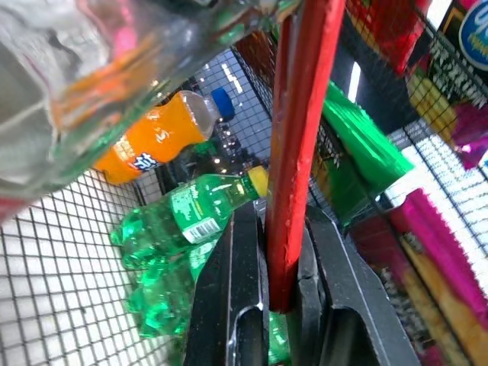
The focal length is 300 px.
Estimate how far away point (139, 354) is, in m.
0.243
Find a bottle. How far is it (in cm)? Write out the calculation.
Pixel: (178, 123)
Endpoints: (105, 172), (226, 94)
Apparent size = √((226 - 105)² + (172 - 94)²) = 144 px
Real size ≈ 15.1 cm
Distance = focal length · real size / apparent size = 300 · 15.1 / 144 = 31.5 cm
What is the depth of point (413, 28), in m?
0.311
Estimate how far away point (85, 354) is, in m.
0.192
